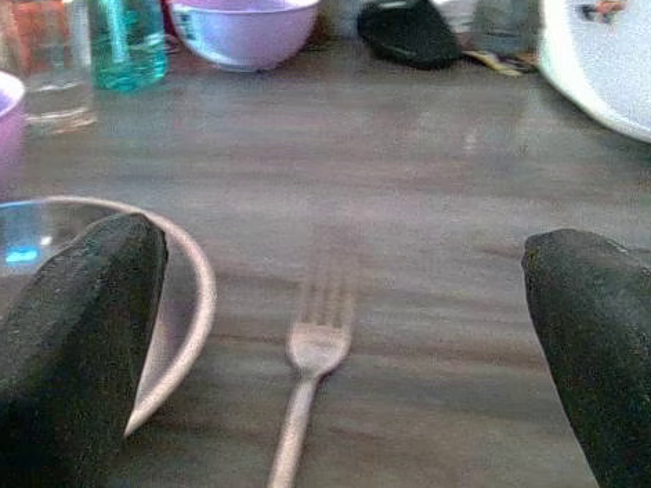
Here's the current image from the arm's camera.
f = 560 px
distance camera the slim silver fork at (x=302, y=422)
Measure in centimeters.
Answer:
18.3 centimeters
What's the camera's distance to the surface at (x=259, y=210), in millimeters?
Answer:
299 millimeters
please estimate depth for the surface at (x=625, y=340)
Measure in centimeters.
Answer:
7.2 centimeters
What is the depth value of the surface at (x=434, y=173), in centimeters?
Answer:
34.9 centimeters
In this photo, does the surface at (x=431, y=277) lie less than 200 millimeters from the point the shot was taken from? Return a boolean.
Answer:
False
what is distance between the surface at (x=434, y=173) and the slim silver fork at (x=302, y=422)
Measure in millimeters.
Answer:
208 millimeters
